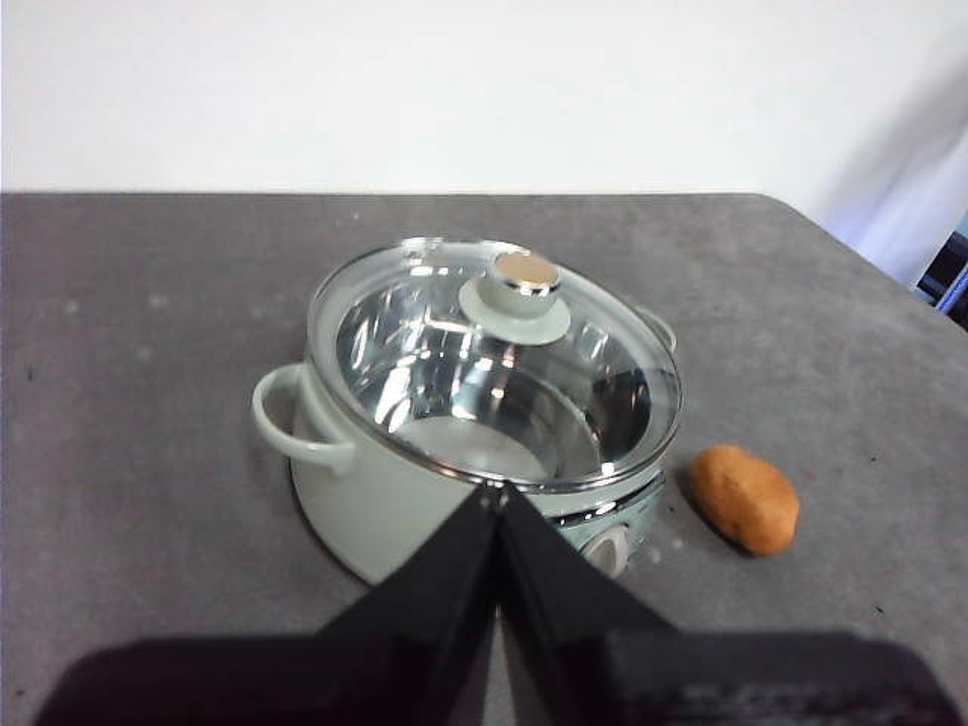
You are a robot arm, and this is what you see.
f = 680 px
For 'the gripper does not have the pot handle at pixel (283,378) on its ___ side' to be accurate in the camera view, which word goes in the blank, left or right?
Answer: right
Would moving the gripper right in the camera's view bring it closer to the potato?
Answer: yes
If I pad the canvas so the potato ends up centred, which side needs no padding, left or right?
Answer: left
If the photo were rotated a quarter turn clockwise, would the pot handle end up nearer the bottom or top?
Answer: top
